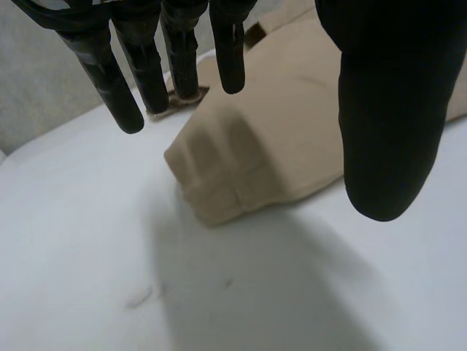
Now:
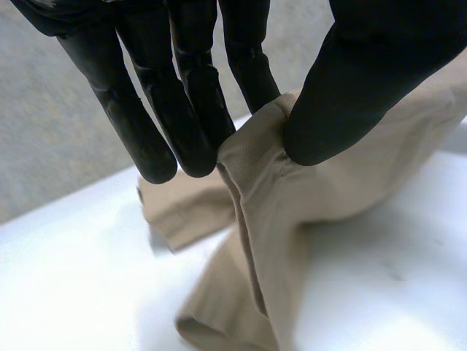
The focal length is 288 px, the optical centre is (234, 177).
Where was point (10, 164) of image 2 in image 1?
[34, 67]
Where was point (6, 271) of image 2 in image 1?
[45, 181]
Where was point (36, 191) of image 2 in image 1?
[68, 100]
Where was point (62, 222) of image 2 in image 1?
[99, 131]
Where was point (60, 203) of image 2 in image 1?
[95, 114]
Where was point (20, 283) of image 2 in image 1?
[61, 193]
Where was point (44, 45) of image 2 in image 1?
out of view
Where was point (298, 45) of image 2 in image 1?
out of view
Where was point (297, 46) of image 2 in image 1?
out of view
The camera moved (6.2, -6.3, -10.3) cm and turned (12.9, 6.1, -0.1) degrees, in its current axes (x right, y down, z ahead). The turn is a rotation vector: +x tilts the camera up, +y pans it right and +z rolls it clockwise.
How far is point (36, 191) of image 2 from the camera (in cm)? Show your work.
In image 1: (68, 100)
Lens distortion: small
Corrected for the turn = (68, 100) rotated by (-12.9, -6.1, 0.1) degrees = (31, 163)
Parallax in y = 163 - 191 = -28 px
Pixels from centre = 163 - 177 = -14 px
Depth = (focal length * move down - pixels from centre * move ahead) / parallax = (288 * (-6.3) - (-14) * (-10.3)) / (-28) = (-1814.4 - 144.2) / (-28) = -1958.6 / (-28) = 70.0 cm
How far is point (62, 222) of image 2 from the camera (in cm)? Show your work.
In image 1: (99, 131)
Lens distortion: small
Corrected for the turn = (99, 131) rotated by (-12.9, -6.1, 0.1) degrees = (61, 195)
Parallax in y = 195 - 222 = -27 px
Pixels from centre = 195 - 177 = 18 px
Depth = (focal length * move down - pixels from centre * move ahead) / parallax = (288 * (-6.3) - 18 * (-10.3)) / (-27) = (-1814.4 - (-185.4)) / (-27) = -1629 / (-27) = 60.3 cm
